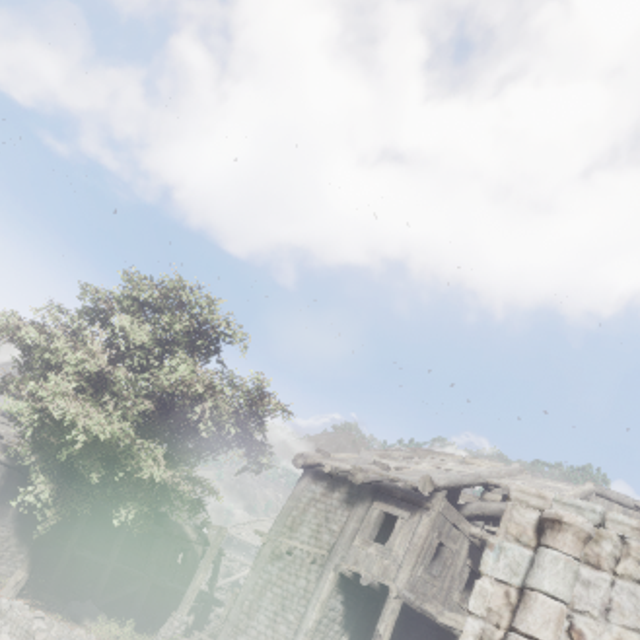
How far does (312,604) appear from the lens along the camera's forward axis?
57.0ft

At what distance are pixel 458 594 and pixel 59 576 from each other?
17214 mm

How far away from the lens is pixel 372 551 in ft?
58.2

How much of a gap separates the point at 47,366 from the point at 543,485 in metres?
17.2

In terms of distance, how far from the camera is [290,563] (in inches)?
742

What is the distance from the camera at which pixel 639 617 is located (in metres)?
8.07

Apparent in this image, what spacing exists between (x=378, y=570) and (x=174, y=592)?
1802 centimetres

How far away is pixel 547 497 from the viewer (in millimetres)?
9472

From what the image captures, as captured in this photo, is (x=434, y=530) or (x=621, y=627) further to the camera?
(x=434, y=530)

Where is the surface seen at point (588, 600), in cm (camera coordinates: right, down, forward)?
(368, 394, 843)

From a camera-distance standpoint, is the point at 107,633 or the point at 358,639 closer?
the point at 107,633

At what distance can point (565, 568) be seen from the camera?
28.1ft

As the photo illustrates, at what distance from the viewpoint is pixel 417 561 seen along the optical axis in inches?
675

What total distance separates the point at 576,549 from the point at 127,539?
27.2 metres

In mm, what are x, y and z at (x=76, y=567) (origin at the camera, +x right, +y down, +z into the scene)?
(-11872, 12212, 28331)

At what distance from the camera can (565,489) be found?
64.7ft

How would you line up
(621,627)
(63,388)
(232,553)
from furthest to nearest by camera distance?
(232,553), (63,388), (621,627)

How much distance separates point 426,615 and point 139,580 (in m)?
16.8

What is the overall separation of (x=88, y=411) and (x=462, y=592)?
1320 cm

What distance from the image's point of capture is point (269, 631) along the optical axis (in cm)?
1758

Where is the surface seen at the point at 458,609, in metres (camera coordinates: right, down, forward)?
(4.32, 9.32, 19.00)

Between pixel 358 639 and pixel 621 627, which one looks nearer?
pixel 621 627

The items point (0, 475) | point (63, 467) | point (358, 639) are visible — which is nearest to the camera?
point (63, 467)
